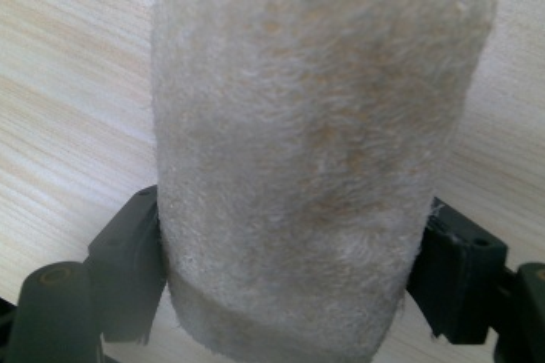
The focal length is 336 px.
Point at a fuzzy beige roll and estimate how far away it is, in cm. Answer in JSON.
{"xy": [308, 177], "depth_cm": 5.4}
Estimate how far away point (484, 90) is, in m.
0.098
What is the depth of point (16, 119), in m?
0.133
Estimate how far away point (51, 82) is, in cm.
12.5
